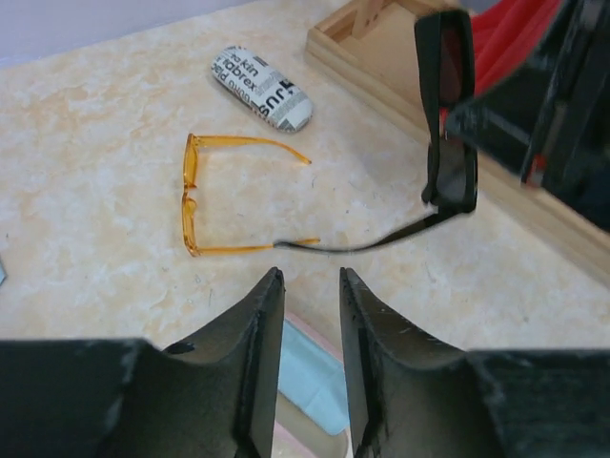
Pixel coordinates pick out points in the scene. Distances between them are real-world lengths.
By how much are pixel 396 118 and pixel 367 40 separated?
16.7 cm

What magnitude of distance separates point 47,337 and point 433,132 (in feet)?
1.36

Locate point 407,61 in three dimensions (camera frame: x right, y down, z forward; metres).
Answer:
(0.154, -0.265, 0.584)

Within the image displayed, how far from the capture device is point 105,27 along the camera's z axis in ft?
1.73

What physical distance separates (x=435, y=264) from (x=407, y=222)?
62mm

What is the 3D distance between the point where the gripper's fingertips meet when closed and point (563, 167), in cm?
13.9

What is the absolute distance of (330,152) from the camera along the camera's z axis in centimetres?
50.3

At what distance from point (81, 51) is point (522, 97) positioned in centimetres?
57.4

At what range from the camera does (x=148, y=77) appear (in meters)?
0.52

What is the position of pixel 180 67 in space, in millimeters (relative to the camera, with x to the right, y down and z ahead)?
(-186, -233, 532)

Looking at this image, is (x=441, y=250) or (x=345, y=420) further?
(x=441, y=250)

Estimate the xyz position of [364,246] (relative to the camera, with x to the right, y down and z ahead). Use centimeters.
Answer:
(6.6, 2.1, 45.1)

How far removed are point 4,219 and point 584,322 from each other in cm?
69.1

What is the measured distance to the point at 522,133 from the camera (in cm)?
21.5

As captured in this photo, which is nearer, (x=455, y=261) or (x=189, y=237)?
(x=189, y=237)

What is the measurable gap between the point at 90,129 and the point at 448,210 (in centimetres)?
44.7

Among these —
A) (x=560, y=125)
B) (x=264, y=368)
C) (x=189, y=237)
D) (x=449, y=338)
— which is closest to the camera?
(x=264, y=368)

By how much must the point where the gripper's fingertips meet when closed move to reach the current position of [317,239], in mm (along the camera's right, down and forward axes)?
(9, -8, 300)

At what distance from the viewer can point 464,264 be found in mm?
460

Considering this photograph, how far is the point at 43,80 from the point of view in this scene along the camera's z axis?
0.49 meters

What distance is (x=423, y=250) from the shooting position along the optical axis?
46.1 cm

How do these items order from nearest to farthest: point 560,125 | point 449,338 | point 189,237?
point 560,125 < point 189,237 < point 449,338

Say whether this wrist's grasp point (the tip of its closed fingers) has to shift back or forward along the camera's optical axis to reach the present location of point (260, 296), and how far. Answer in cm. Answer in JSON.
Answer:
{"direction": "back", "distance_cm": 3.8}

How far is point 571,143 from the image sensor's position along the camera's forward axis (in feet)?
0.58

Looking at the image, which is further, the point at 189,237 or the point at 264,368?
the point at 189,237

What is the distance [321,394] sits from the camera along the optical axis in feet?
1.22

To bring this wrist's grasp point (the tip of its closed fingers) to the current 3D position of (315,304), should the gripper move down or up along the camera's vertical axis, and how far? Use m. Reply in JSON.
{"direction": "down", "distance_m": 0.065}
